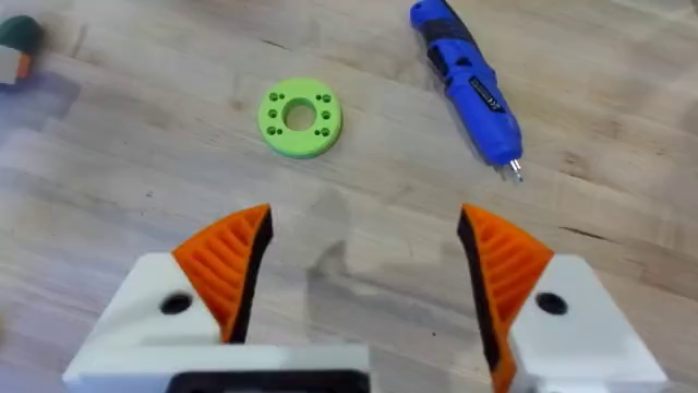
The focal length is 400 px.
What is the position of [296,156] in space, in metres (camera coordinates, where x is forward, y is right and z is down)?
(0.442, -0.064, -0.038)

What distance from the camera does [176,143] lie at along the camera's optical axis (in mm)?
453

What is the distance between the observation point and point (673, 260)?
0.441 meters

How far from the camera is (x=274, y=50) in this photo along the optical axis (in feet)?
1.554

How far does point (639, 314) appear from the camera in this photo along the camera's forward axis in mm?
430

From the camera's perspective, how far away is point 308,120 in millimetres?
456

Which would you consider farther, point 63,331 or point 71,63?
point 71,63

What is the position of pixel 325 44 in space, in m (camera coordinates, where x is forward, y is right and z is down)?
(0.477, -0.034, -0.175)

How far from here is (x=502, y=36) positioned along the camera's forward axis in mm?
482

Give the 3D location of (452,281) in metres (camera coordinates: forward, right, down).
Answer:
(0.433, 0.107, 0.098)

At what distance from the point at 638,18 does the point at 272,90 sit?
45.3 centimetres

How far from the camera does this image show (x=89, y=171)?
0.447 metres

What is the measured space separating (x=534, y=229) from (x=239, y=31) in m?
0.414

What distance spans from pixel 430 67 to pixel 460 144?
100mm

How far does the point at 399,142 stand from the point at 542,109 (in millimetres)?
173

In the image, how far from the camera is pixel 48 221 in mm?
437

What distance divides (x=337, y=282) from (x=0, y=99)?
17.35 inches

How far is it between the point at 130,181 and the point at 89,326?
0.159m

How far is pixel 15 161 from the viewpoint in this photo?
1.470 feet
